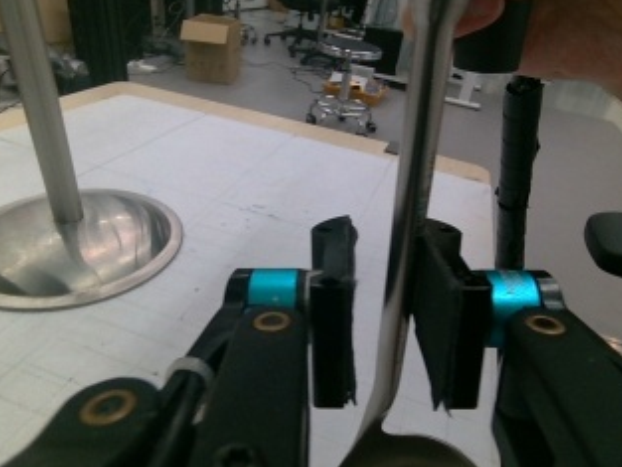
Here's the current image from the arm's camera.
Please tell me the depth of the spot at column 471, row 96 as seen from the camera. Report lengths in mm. 3422 mm
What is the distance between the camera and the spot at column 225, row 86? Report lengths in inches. 112 in
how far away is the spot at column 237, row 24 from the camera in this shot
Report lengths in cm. 286 cm
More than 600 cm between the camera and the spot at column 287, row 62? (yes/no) no
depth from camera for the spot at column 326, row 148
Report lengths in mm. 528 mm
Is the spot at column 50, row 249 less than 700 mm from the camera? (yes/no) yes
